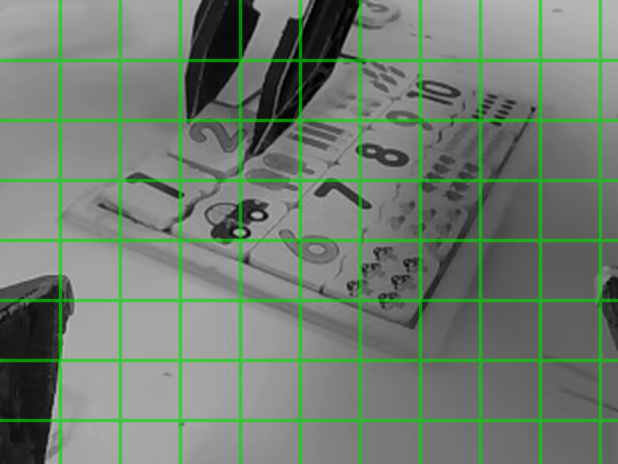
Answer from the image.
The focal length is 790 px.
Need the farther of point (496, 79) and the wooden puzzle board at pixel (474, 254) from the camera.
point (496, 79)
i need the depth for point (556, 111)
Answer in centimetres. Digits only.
38.4
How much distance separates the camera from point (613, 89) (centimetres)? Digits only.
41.6
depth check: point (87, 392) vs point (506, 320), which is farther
point (506, 320)
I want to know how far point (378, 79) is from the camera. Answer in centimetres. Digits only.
38.6
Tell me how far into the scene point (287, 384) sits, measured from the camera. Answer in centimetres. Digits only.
21.6
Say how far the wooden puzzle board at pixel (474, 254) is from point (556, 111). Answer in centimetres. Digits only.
14.1
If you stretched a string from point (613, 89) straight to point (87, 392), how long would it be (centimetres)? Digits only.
32.4
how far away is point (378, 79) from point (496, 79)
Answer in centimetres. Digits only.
6.7
